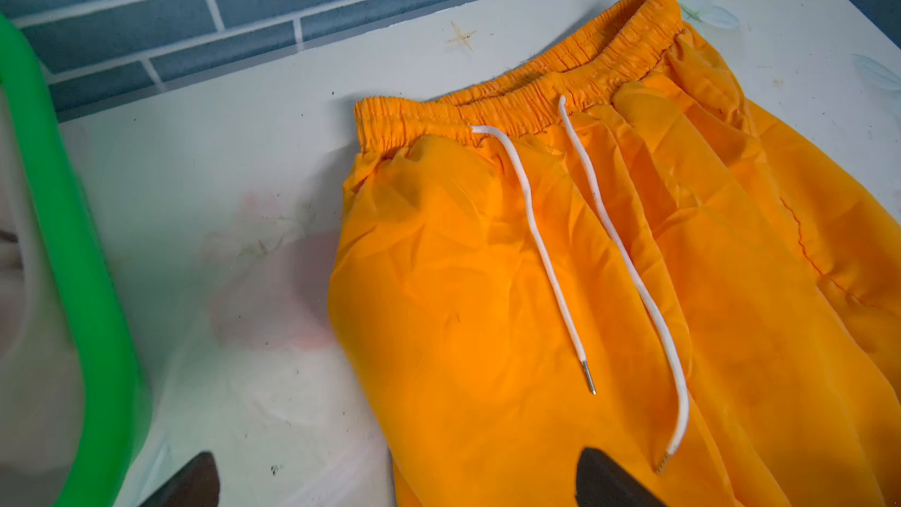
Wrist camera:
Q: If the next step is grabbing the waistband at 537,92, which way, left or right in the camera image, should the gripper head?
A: Right.
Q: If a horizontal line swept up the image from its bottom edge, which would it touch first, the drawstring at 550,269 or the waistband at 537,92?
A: The drawstring.
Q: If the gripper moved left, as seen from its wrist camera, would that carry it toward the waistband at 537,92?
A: No.
